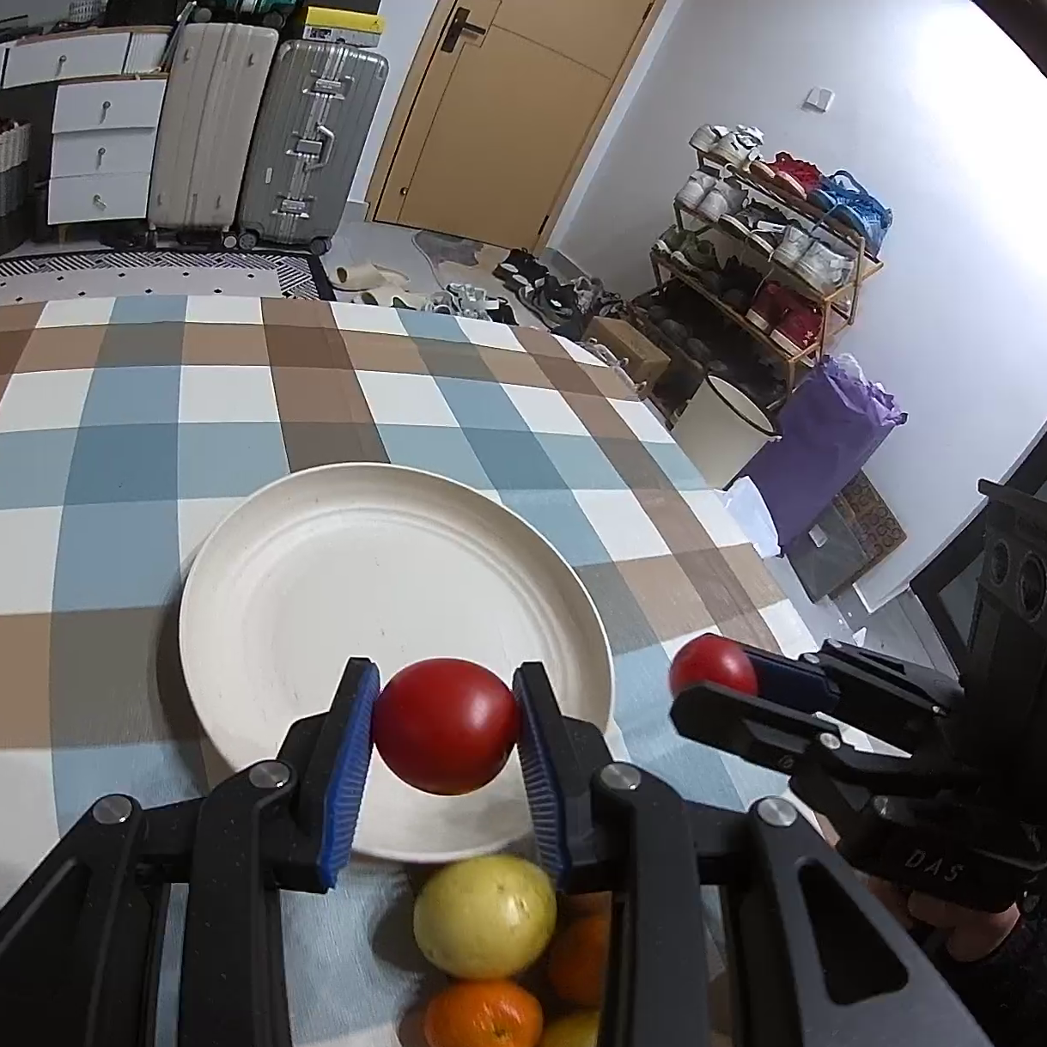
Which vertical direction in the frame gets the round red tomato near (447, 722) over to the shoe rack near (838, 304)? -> up
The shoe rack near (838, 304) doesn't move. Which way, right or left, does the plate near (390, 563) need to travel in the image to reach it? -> right
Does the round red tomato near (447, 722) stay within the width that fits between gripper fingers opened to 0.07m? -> yes
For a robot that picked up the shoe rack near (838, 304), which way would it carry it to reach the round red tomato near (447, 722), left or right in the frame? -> left
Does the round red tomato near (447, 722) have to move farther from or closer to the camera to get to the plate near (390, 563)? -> farther
